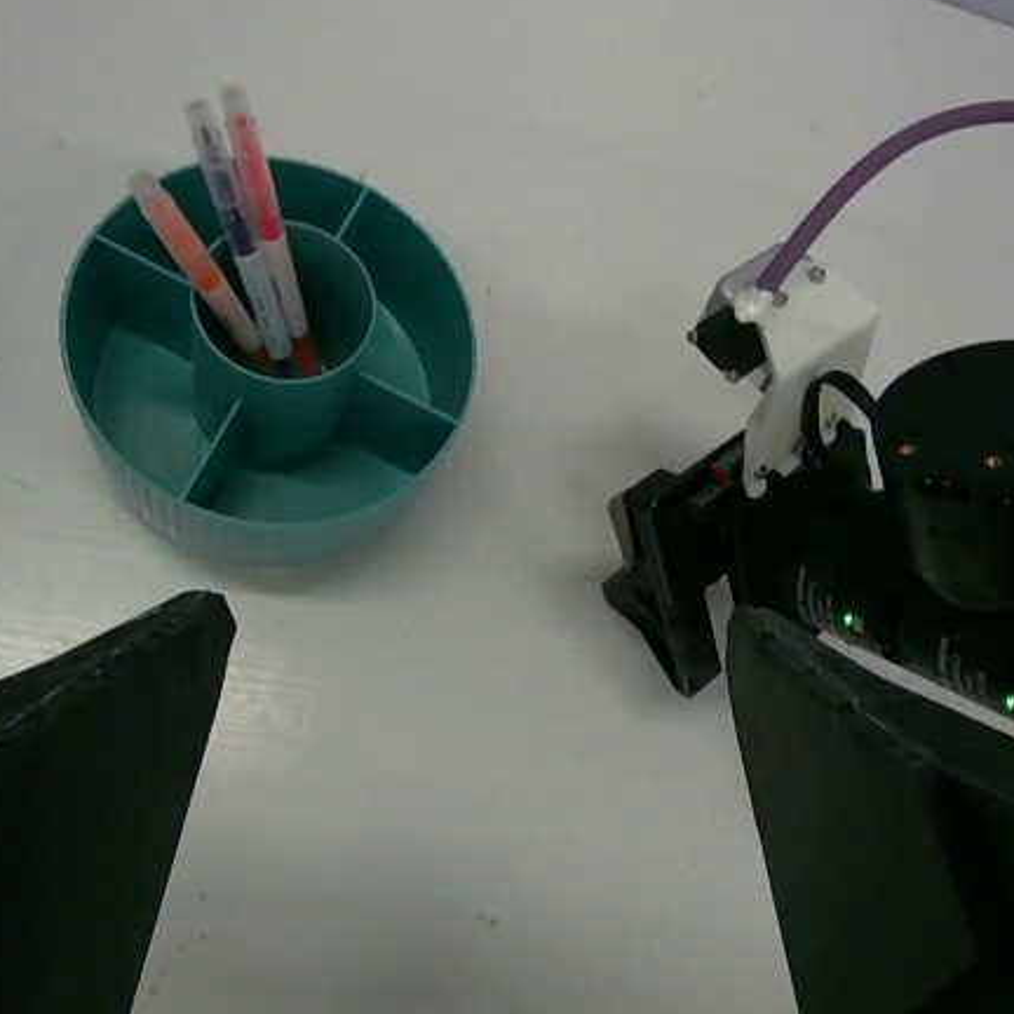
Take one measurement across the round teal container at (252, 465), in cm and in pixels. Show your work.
Real span ≈ 15.8 cm
Edges: (83, 416), (470, 312)
Apparent span = √((470 − 83)² + (416 − 312)²) = 401 px
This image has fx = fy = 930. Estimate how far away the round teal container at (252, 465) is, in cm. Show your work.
Depth = focal length × real span ÷ apparent span = 930 × 15.8 ÷ 401 = 36.6 cm
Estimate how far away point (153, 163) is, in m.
0.44
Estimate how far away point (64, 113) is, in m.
0.43
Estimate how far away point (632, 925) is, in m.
0.41
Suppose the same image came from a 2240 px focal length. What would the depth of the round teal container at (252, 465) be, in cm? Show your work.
Depth = focal length × real span ÷ apparent span = 2240 × 15.8 ÷ 401 = 88.3 cm
